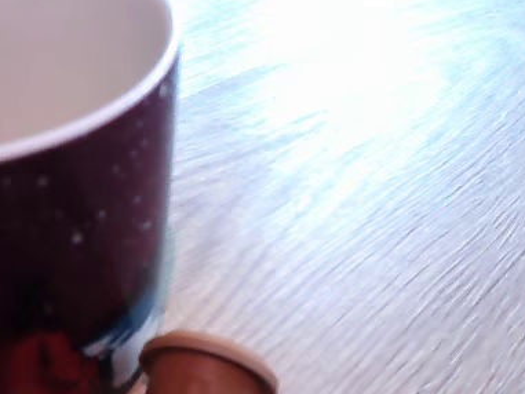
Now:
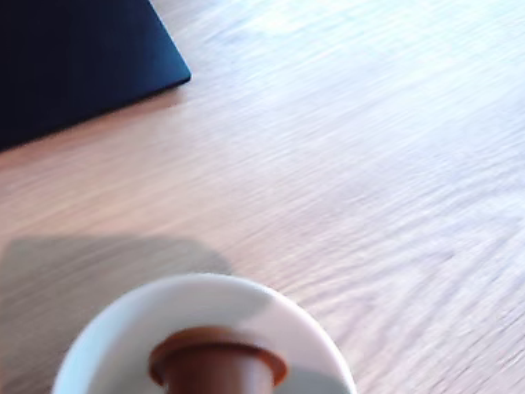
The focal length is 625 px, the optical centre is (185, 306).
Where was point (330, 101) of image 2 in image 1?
[192, 40]
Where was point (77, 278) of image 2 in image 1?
out of view
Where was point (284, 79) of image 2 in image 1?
hidden
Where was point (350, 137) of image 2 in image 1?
[217, 58]
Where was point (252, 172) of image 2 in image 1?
hidden
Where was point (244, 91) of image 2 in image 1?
hidden
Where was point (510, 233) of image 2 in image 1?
[409, 101]
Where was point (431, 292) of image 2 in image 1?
[333, 151]
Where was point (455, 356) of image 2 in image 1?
[376, 196]
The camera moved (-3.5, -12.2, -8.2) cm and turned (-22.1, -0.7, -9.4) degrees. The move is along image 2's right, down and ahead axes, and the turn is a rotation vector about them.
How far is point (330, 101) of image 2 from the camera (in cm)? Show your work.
Same point in image 1: (192, 40)
Lens distortion: small
Without the rotation = (192, 40) rotated by (22.1, 0.7, 9.4) degrees = (284, -314)
Parallax in y = -314 - 101 = -415 px
Pixels from centre = -314 - 306 = -620 px
Depth = (focal length * move down - pixels from centre * move ahead) / parallax = (625 * (-12.2) - (-620) * (-8.2)) / (-415) = (-7625 - 5084) / (-415) = -12709 / (-415) = 30.6 cm
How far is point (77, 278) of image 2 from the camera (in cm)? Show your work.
Same point in image 1: out of view, so can't triangulate
Depth by eye: about 26.2 cm
